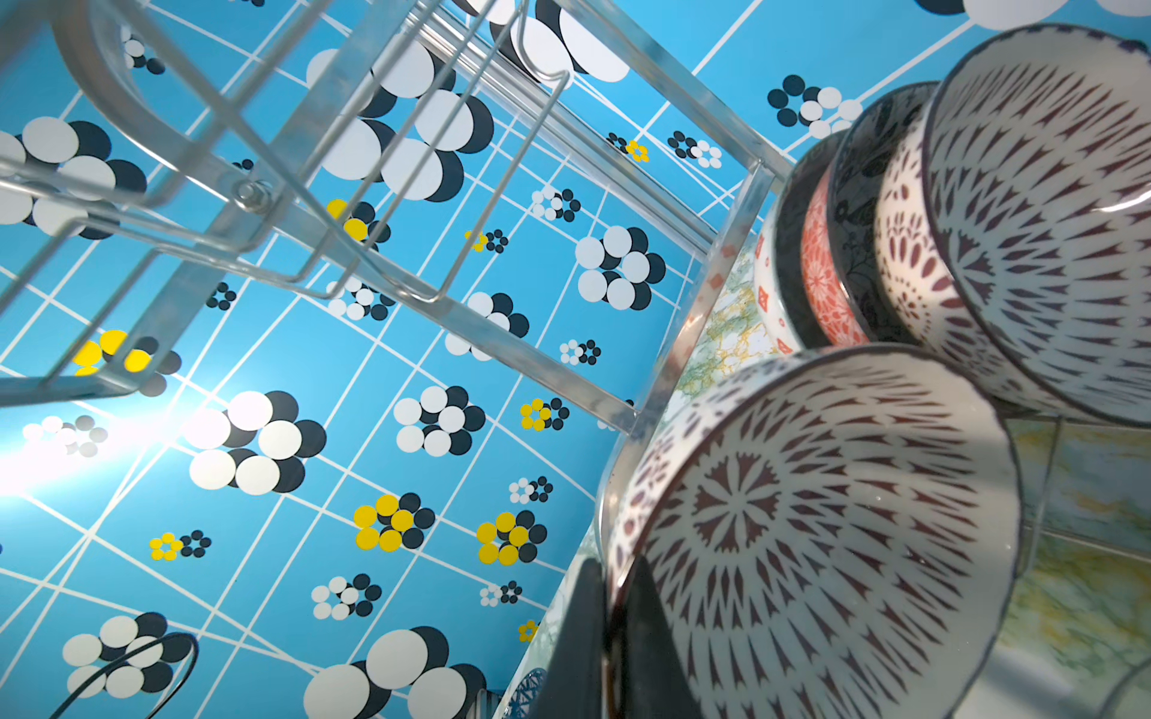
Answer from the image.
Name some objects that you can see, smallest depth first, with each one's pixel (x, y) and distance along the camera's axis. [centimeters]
1. red patterned bowl: [826, 296], 14.2 cm
2. black patterned bowl: [860, 164], 14.9 cm

